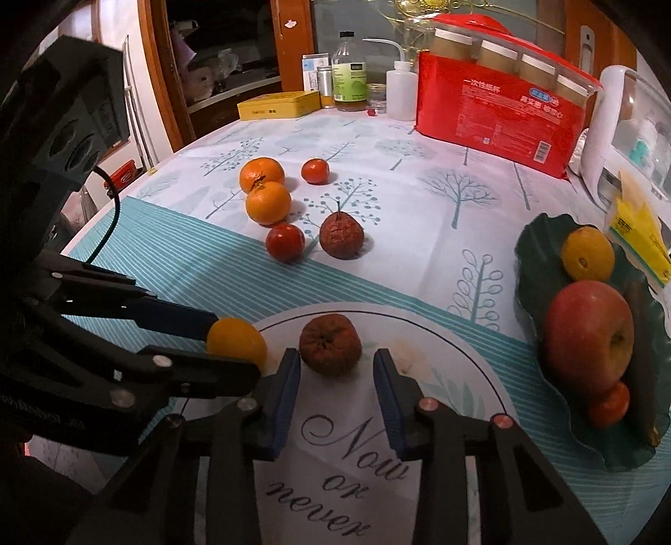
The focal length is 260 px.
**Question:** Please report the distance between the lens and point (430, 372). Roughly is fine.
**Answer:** 5 inches

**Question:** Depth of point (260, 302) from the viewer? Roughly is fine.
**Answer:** 7 inches

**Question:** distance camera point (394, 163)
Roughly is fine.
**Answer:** 11 inches

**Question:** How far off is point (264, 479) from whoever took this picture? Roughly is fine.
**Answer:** 4 inches

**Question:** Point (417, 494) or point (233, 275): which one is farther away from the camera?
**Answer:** point (233, 275)

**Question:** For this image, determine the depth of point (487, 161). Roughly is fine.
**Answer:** 12 inches

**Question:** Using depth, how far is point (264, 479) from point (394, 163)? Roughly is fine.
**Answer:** 13 inches

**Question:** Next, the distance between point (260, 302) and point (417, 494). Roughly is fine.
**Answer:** 6 inches

